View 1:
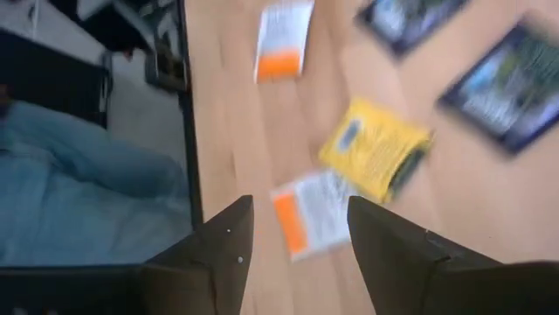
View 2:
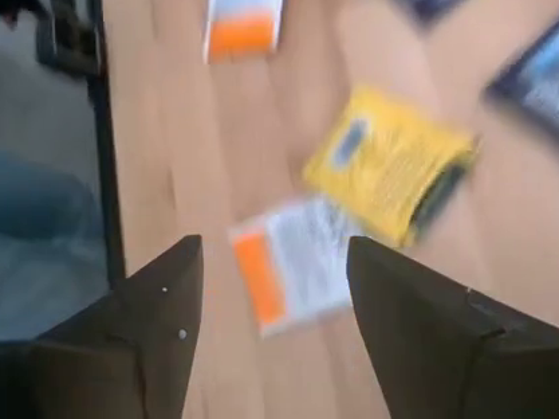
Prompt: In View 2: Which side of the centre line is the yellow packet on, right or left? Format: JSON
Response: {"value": "right"}

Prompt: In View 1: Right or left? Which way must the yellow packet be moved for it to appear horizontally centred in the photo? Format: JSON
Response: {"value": "left"}

